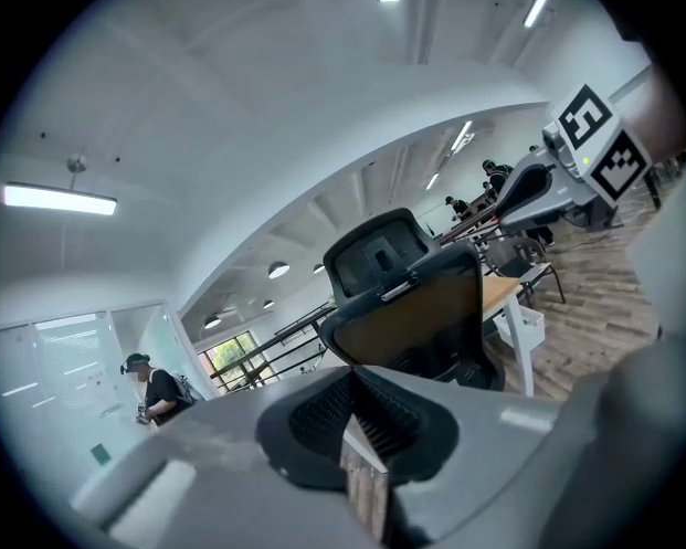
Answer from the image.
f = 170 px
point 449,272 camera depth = 376mm.
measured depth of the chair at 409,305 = 411mm.
